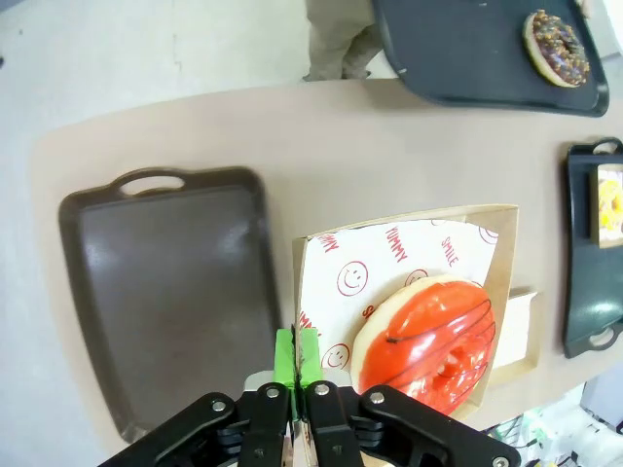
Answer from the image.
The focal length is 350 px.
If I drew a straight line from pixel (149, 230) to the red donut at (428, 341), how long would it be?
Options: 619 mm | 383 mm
383 mm

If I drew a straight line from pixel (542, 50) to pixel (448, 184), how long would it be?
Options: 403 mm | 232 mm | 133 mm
232 mm

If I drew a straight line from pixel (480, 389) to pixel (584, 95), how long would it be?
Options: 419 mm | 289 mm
419 mm

